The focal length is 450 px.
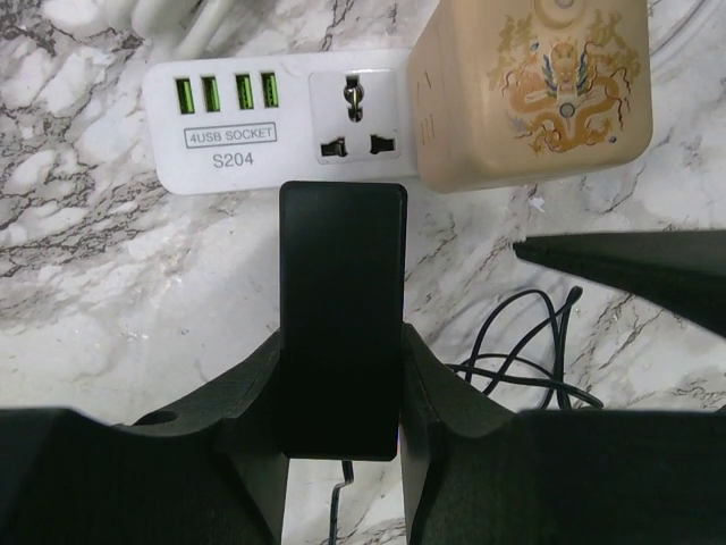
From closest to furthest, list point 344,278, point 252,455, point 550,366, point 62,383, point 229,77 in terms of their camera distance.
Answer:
1. point 252,455
2. point 344,278
3. point 229,77
4. point 62,383
5. point 550,366

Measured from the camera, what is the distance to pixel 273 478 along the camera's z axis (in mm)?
105

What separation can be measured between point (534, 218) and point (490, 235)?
0.024 m

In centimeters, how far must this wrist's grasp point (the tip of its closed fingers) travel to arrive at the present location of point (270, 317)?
7.9

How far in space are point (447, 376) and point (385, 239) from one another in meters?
0.034

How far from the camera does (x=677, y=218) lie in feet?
0.768

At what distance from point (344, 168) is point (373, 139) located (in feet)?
0.054

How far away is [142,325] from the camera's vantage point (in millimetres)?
210

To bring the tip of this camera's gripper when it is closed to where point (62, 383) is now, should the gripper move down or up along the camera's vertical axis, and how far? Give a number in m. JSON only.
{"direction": "down", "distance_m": 0.032}

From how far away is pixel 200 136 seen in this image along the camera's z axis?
0.167 m

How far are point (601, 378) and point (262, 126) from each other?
22.2cm

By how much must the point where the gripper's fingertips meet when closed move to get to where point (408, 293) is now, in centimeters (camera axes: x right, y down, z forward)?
(2.8, -1.1, 7.4)

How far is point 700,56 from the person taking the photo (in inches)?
8.54

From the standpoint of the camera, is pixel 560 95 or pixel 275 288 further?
pixel 275 288

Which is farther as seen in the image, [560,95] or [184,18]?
[184,18]

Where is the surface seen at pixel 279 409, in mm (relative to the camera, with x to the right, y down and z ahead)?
(-22, 33, 111)

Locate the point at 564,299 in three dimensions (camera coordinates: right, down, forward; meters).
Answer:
(0.105, 0.011, 0.235)

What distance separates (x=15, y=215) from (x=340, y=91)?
152 millimetres

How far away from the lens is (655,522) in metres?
0.030

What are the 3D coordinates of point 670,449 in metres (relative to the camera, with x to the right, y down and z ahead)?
(0.023, 0.013, 0.033)

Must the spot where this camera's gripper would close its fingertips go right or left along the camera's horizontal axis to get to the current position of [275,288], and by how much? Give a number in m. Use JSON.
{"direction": "left", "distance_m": 0.037}

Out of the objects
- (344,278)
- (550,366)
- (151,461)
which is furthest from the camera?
(550,366)

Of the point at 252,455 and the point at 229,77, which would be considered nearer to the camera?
the point at 252,455

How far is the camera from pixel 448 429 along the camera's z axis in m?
0.064

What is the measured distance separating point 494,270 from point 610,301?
0.231 ft

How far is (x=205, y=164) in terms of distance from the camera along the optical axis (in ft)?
0.556

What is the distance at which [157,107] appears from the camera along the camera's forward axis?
0.163 m
